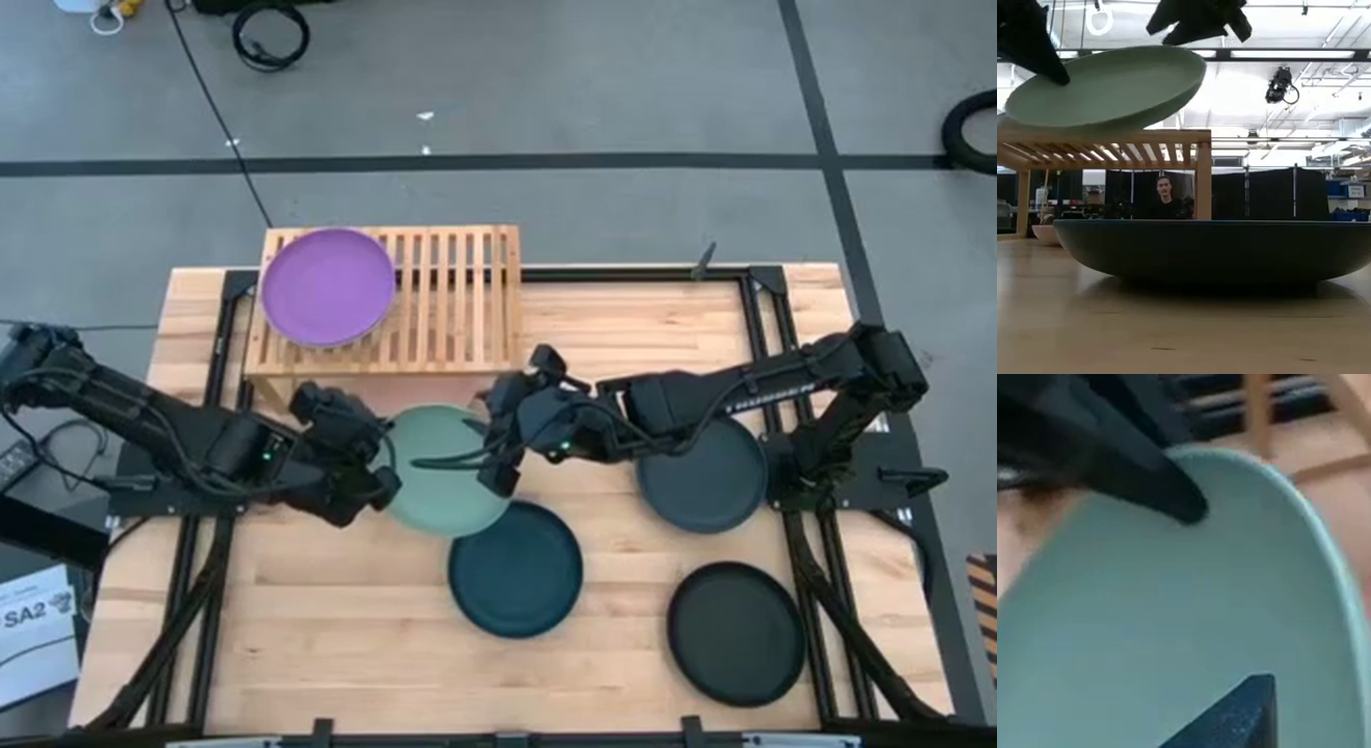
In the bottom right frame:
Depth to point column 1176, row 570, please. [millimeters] 226 millimeters.
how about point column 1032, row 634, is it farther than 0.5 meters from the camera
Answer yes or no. No.
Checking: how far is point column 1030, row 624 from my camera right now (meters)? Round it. 0.27 meters.
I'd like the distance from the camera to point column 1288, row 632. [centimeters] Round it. 18 centimeters.
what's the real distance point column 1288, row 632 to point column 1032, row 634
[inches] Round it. 5 inches.
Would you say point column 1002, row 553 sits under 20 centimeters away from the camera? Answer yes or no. No.
